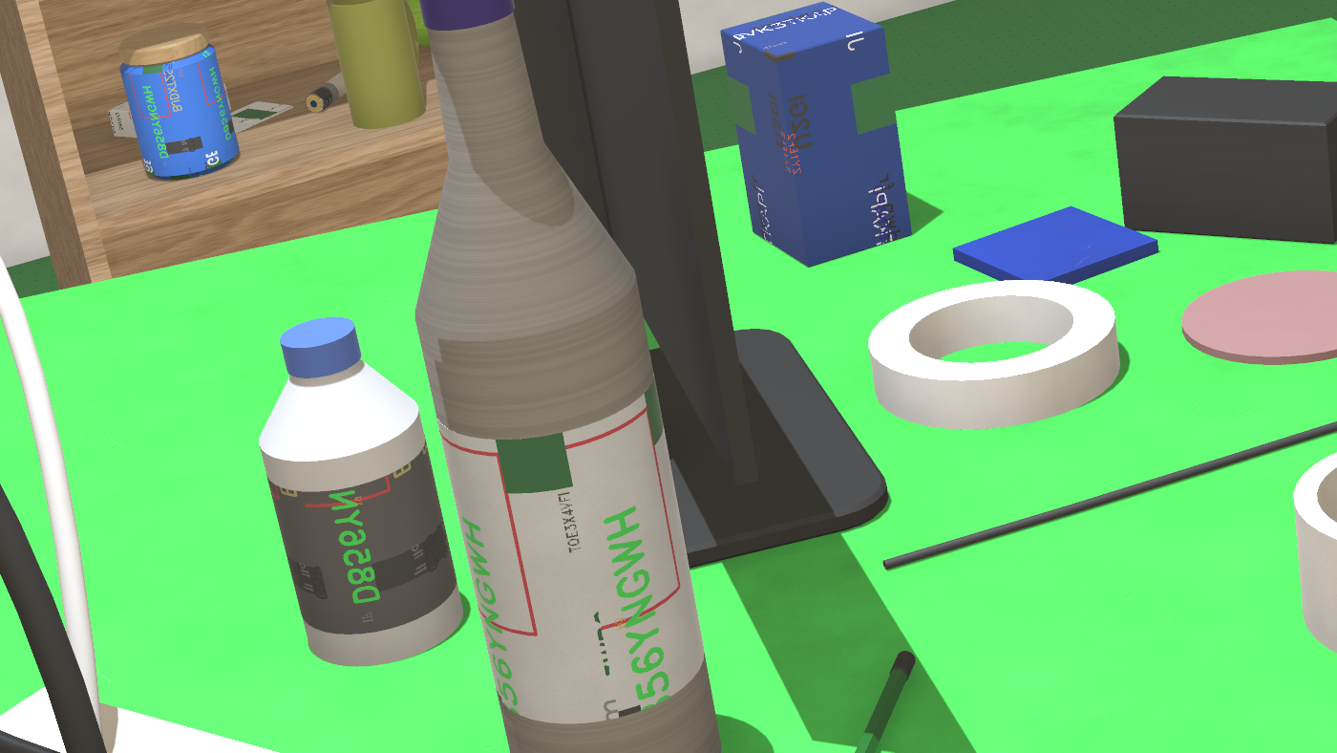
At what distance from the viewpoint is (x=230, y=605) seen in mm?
1134

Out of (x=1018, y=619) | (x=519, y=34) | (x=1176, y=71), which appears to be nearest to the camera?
(x=1018, y=619)

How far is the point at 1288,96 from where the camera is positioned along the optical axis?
131.7cm

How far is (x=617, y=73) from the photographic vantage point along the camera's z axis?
0.985 metres

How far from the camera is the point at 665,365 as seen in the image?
1.271 meters

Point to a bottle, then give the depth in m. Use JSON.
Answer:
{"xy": [357, 504], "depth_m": 1.035}

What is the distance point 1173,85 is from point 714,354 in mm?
538

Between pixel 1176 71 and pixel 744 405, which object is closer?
pixel 744 405

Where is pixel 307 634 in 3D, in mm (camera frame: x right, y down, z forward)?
(-148, 106, 1082)

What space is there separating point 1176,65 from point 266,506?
66.3cm

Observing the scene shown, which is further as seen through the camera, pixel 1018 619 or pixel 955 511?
pixel 955 511

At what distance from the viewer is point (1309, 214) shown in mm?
1297

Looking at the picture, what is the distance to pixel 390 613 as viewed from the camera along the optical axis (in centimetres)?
105.5

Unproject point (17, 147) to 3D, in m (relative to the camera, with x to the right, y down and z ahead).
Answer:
(-1.007, -0.354, 4.082)

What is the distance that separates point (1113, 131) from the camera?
4.925 feet

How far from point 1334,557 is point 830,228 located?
49.4 cm

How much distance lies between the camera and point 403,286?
4.791 feet

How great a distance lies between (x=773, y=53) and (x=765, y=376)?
0.196 meters
